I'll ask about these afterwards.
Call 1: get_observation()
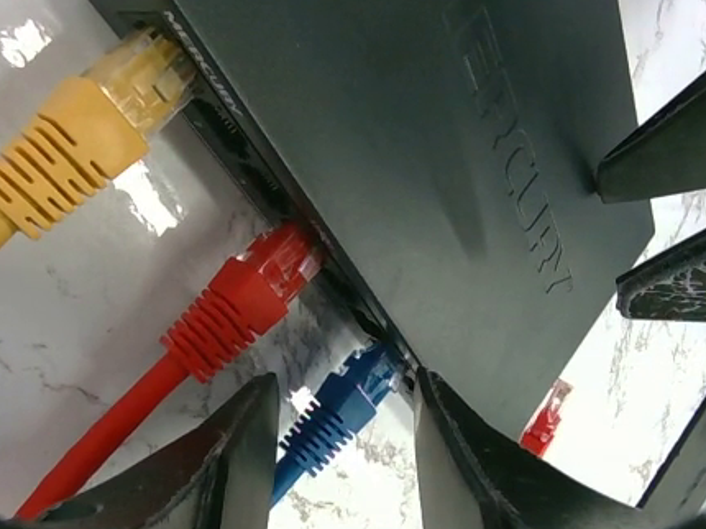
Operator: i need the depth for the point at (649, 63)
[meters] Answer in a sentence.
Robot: The depth is 0.234 meters.
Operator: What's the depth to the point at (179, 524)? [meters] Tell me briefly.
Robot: About 0.067 meters from the camera.
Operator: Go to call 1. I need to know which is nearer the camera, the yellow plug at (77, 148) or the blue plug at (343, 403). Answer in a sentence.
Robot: The yellow plug is nearer.
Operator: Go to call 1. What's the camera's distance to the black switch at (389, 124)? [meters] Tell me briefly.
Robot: Looks like 0.120 meters.
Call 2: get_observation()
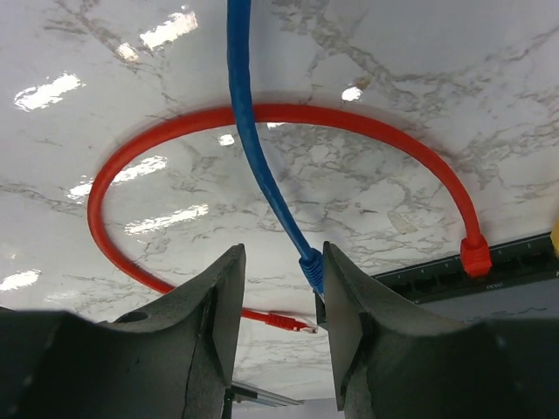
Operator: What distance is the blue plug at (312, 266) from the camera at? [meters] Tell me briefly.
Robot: Maybe 0.164 meters.
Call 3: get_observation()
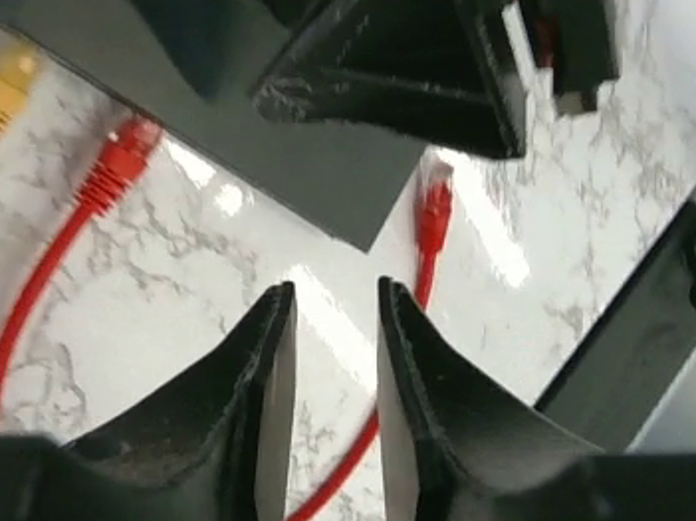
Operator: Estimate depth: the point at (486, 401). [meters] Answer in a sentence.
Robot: The point at (486, 401) sits about 0.090 meters away.
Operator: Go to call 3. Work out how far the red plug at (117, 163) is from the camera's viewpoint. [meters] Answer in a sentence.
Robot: The camera is 0.237 meters from the red plug at (117, 163).
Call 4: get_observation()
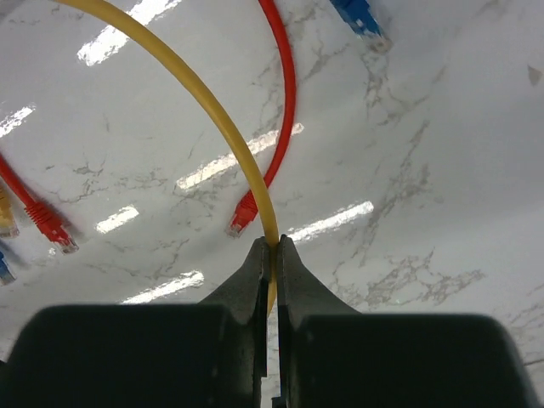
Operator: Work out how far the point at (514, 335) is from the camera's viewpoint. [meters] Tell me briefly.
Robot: Close to 0.301 meters.
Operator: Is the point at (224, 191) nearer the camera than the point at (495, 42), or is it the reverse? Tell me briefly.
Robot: Closer: the point at (495, 42)
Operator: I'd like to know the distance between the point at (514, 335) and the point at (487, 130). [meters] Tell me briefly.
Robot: approx 0.219 meters
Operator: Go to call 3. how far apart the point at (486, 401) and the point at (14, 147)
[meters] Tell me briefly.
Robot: Close to 0.191 meters.
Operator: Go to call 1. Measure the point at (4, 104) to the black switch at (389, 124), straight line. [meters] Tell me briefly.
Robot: Estimated: 0.064 meters.
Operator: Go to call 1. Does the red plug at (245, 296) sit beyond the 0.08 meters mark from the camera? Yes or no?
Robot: yes
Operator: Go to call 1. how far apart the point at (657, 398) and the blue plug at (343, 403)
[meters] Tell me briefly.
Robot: 0.272 meters or so.
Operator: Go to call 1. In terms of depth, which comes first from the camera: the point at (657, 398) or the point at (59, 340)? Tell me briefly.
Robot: The point at (59, 340), I think.
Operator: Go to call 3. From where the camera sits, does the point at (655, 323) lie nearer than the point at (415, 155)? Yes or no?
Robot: no
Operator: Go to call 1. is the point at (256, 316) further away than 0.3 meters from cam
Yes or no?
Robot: no
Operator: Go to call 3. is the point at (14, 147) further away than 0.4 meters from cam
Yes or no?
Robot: no
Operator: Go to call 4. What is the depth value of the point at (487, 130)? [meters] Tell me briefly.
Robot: Approximately 0.189 meters.
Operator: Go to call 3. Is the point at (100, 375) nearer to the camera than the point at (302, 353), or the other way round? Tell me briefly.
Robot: the point at (100, 375)
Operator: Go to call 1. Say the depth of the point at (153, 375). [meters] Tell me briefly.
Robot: Depth: 0.114 meters.
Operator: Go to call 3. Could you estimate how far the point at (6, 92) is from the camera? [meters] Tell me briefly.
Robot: Around 0.210 meters.
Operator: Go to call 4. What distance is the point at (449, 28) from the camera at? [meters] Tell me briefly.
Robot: Looks like 0.160 meters.
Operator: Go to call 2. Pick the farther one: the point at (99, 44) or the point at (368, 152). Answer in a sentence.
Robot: The more distant is the point at (368, 152).
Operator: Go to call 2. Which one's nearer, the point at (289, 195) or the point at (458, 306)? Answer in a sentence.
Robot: I'd say the point at (289, 195).
